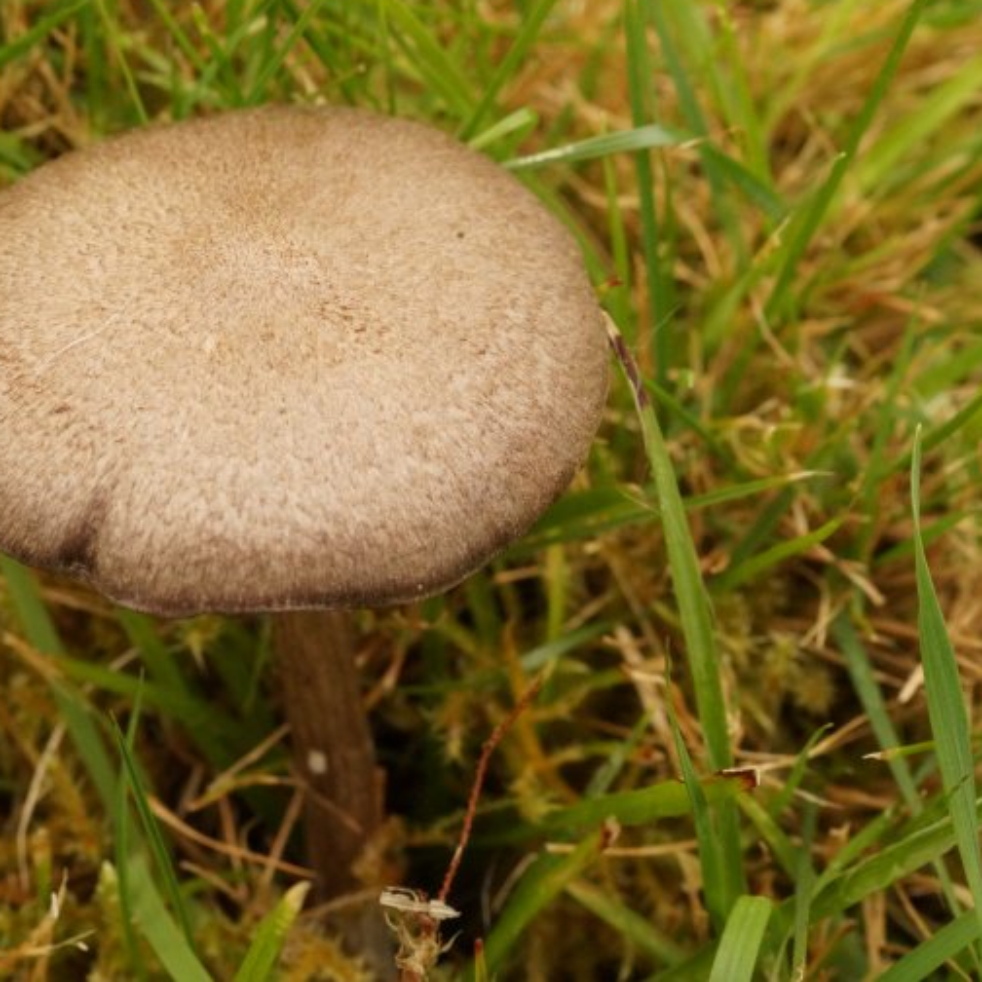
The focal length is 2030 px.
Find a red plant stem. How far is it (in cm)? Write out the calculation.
Location: (480, 776)
Endpoints: (435, 897), (538, 673)
Span in the image = sqrt((538 - 435)^2 + (897 - 673)^2) = 247 px
Physical span: about 2.2 cm
Distance from the camera = focal length * physical span / span in the image = 2030 * 2.2 / 247 = 18.1 cm
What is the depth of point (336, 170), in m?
0.180
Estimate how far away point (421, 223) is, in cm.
17.3
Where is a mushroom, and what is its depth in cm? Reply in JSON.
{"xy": [258, 386], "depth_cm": 15.9}
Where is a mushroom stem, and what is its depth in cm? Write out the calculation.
Location: (332, 758)
Endpoints: (308, 610), (367, 953)
Span in the image = sqrt((367 - 308)^2 + (953 - 610)^2) = 348 px
Physical span: about 3.4 cm
Distance from the camera = focal length * physical span / span in the image = 2030 * 3.4 / 348 = 19.8 cm
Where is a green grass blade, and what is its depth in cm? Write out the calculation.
Location: (692, 626)
Endpoints: (614, 334), (739, 895)
Span in the image = sqrt((739 - 614)^2 + (895 - 334)^2) = 575 px
Physical span: about 4.9 cm
Distance from the camera = focal length * physical span / span in the image = 2030 * 4.9 / 575 = 17.3 cm
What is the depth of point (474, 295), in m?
0.167
